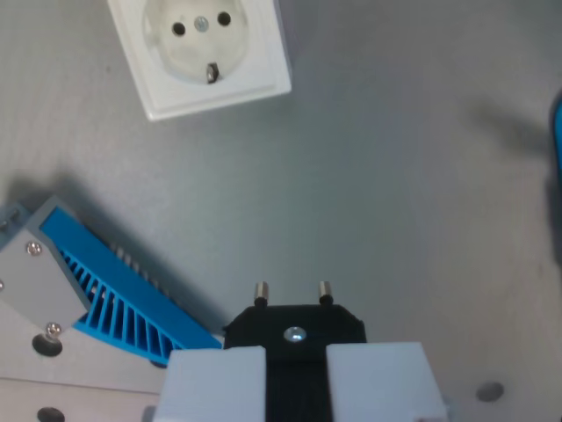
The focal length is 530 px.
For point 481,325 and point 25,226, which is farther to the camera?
point 481,325

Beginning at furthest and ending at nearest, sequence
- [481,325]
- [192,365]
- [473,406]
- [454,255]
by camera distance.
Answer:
1. [473,406]
2. [481,325]
3. [454,255]
4. [192,365]

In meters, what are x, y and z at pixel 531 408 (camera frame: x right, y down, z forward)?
(0.166, 0.128, 0.358)

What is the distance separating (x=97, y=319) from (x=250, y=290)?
0.277 ft

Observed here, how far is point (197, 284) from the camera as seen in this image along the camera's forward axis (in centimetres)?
30.8

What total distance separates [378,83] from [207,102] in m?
0.092

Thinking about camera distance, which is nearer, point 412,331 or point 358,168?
point 358,168

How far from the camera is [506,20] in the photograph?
24.8cm

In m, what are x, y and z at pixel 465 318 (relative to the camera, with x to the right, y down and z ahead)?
(0.110, 0.062, 0.323)

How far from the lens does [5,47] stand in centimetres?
24.9

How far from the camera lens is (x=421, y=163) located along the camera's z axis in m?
0.278

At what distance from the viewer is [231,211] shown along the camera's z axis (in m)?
0.288

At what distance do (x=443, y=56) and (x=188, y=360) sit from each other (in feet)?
0.674

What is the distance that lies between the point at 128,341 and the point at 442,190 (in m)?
0.186

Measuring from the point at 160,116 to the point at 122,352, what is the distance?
17.6 centimetres

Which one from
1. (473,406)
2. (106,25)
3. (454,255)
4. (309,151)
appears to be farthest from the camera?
(473,406)

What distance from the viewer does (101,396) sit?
1.137ft

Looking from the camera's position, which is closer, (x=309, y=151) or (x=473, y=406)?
(x=309, y=151)

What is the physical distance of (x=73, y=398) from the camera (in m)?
0.347

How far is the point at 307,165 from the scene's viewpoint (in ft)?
0.910

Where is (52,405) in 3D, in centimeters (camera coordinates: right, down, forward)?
(-15.1, 12.3, 34.9)

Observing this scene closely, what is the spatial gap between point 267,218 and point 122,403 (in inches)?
6.49

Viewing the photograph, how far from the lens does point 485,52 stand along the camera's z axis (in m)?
0.254
